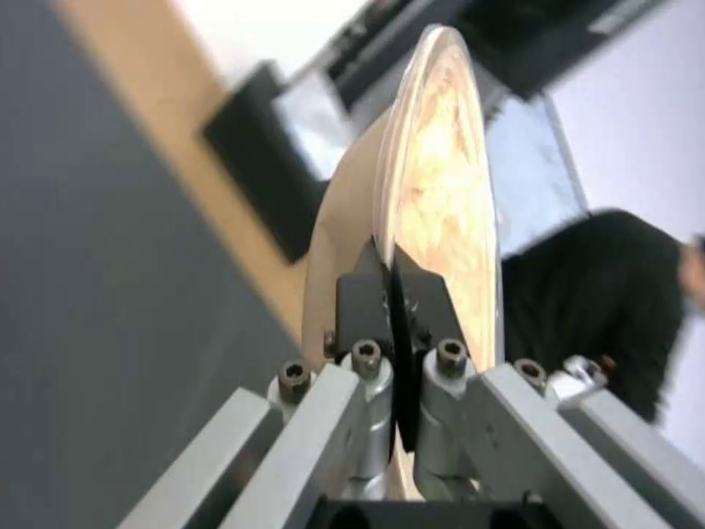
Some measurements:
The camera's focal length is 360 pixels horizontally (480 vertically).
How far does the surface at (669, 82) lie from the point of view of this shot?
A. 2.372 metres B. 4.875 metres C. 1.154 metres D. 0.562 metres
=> A
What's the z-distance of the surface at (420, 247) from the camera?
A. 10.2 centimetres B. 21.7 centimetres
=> B
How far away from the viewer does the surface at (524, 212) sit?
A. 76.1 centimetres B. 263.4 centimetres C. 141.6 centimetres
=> B
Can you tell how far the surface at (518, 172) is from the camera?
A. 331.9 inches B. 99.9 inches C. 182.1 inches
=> B
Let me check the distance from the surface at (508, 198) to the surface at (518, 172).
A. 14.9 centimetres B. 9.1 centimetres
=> A
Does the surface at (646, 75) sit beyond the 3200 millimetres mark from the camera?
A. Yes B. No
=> B
